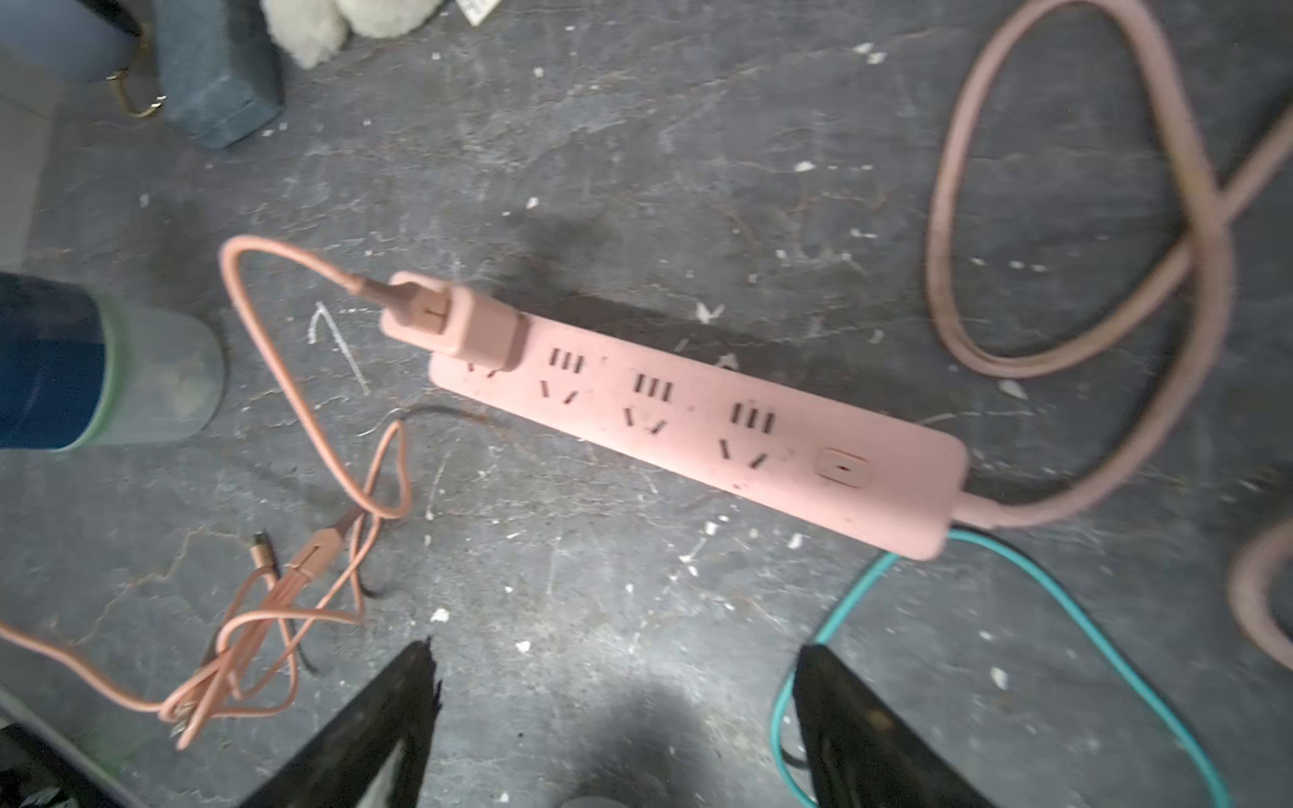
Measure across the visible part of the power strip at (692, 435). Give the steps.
Real span ~ 4.3 cm
Opposite edges: (680, 473), (716, 368)
Apparent span = sqrt((716 - 680)**2 + (473 - 368)**2) = 111 px
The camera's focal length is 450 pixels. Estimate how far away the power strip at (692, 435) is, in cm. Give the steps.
Distance = focal length * real span / apparent span = 450 * 4.3 / 111 = 17.4 cm
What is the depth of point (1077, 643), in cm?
17.0
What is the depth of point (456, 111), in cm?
26.3
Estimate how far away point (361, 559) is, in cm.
26.1
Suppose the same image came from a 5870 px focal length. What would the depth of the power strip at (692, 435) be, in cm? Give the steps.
Distance = focal length * real span / apparent span = 5870 * 4.3 / 111 = 227.4 cm
